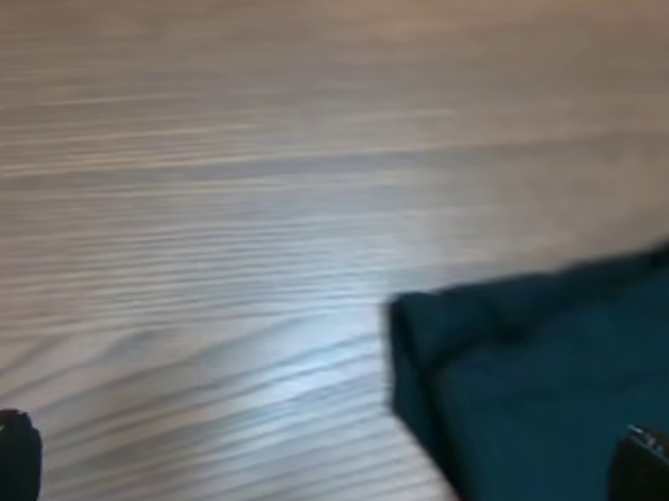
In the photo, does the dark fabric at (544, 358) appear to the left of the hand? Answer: no
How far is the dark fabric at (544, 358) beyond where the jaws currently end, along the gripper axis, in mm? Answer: About 207 mm.
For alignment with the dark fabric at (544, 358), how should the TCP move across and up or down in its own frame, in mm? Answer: 113 mm right; 147 mm down.
